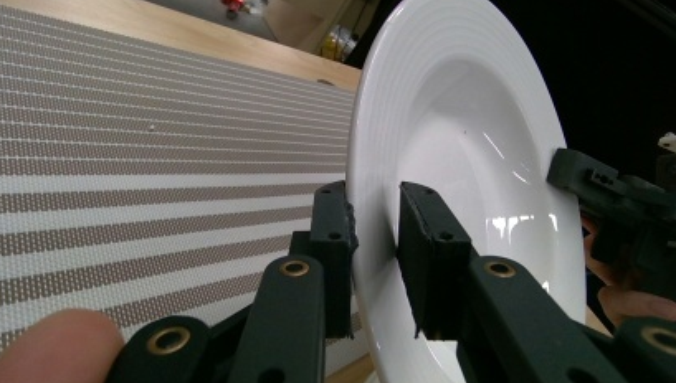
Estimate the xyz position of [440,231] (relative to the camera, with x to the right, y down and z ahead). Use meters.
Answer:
(0.022, 0.009, 0.077)

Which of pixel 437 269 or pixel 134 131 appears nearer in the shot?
pixel 437 269

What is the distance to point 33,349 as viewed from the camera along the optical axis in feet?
0.164

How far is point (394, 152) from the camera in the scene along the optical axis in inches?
4.63

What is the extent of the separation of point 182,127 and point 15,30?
0.117 meters

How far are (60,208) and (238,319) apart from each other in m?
0.164

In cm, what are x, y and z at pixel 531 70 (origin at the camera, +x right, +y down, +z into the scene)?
(11.7, -7.3, 21.4)

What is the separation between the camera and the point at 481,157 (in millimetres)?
205

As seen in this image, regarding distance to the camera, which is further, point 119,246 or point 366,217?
point 119,246

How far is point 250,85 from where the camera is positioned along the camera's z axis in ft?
1.175

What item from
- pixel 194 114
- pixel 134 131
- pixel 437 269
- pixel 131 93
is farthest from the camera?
pixel 194 114

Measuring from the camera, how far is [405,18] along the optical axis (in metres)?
0.124

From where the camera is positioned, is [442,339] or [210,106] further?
[210,106]

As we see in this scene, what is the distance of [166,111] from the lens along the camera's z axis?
26.8 cm

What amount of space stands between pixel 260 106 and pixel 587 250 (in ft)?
0.985

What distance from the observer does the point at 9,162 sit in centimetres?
18.1

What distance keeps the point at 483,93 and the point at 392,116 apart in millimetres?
102

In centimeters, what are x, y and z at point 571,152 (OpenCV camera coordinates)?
(14.4, -2.4, 21.9)

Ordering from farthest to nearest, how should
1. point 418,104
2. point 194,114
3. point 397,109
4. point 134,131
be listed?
point 194,114
point 134,131
point 418,104
point 397,109

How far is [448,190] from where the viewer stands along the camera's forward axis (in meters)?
0.184

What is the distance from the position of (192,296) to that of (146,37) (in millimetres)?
244

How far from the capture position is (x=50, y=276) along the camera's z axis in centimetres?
15.9

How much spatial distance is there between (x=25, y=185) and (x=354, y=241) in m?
0.184
